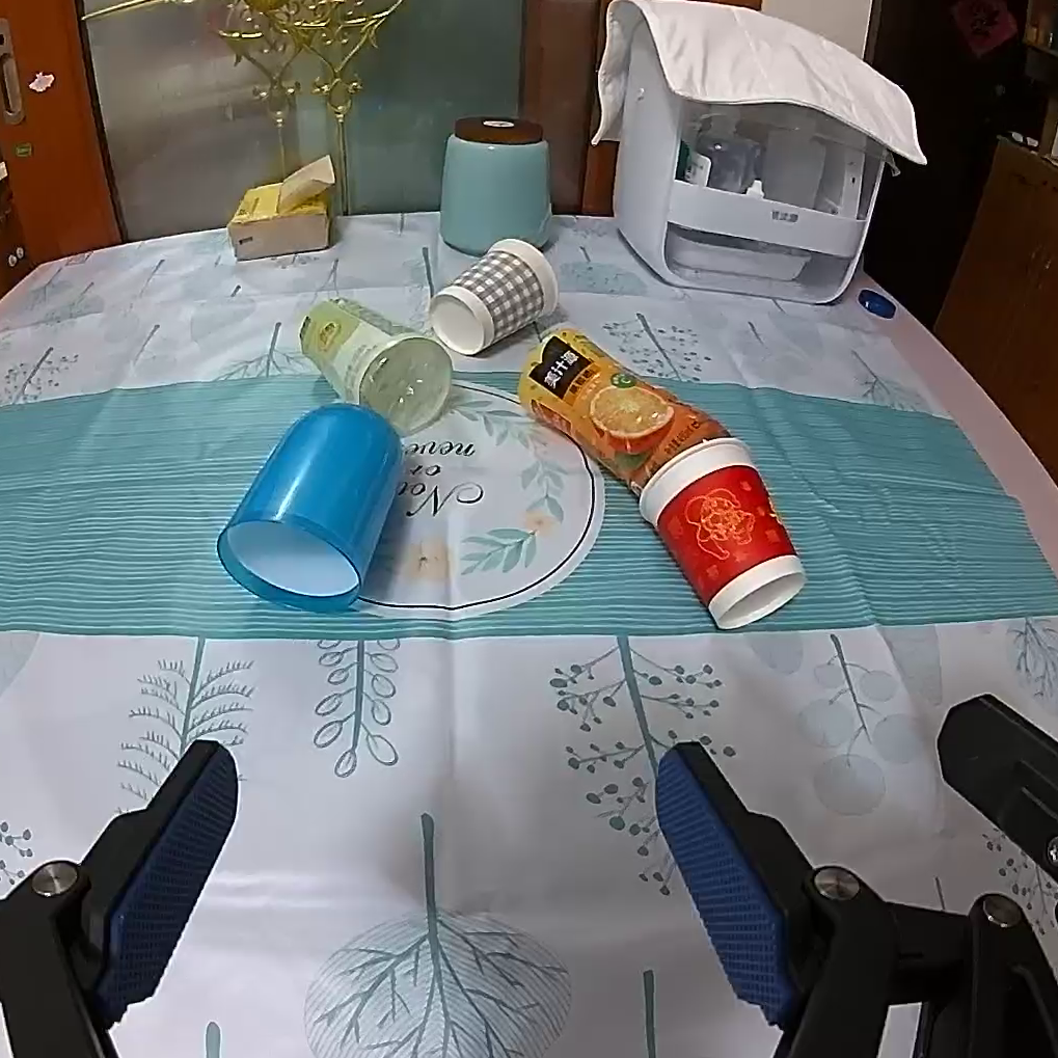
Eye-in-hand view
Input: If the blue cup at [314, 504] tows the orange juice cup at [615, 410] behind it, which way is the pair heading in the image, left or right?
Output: left
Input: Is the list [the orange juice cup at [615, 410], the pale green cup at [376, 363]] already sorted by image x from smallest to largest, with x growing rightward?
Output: no
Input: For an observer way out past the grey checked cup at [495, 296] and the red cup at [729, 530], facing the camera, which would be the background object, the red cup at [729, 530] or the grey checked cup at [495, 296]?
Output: the red cup
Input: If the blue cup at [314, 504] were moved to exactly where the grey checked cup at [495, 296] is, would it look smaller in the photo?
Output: yes
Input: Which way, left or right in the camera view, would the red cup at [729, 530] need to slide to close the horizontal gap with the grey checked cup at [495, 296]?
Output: left
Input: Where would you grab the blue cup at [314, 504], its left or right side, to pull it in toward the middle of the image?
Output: right
